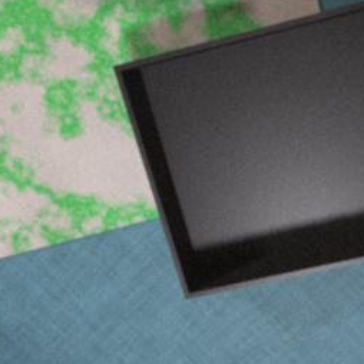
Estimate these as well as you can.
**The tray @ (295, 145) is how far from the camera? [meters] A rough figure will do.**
0.37 m

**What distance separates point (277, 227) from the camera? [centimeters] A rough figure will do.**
39 cm

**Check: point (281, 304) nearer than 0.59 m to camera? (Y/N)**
Y

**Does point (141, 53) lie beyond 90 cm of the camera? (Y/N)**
N

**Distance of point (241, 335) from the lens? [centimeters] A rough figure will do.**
42 cm

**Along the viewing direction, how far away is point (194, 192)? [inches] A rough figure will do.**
16 in

